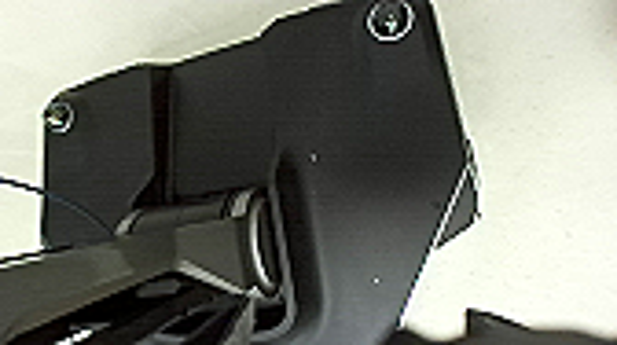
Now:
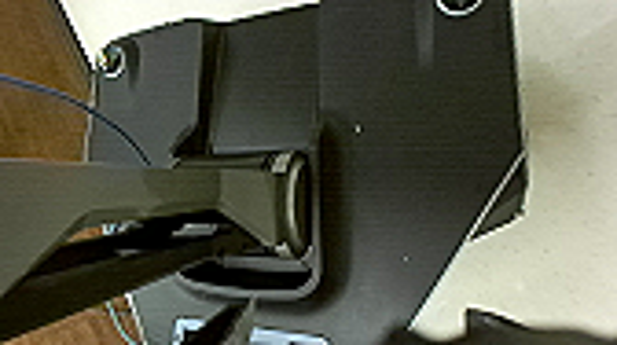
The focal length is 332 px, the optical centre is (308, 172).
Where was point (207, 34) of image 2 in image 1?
[155, 79]
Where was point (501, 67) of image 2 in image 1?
[437, 86]
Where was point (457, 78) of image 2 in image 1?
[399, 100]
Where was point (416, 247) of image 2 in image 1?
[384, 268]
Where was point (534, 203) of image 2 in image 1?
[494, 201]
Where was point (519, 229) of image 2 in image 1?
[484, 228]
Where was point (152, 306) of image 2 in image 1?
out of view
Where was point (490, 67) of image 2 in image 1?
[428, 87]
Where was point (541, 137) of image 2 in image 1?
[490, 138]
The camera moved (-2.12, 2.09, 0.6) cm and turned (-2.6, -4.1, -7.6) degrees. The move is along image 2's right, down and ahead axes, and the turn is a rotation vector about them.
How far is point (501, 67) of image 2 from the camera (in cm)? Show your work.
Match in image 1: (437, 86)
Lens distortion: small
Without the rotation = (437, 86) rotated by (2.6, 4.1, 7.6) degrees = (479, 87)
Shift in x = 479 - 501 = -22 px
Pixels from centre = 479 - 308 = 171 px
Depth = (focal length * move right - pixels from centre * move ahead) / shift = (332 * (-2.12) - 171 * 0.6) / (-22) = (-703.84 - 102.6) / (-22) = -806.44 / (-22) = 36.7 cm
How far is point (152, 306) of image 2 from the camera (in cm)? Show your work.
Match in image 1: out of view, so can't triangulate
Depth ~ 47.9 cm
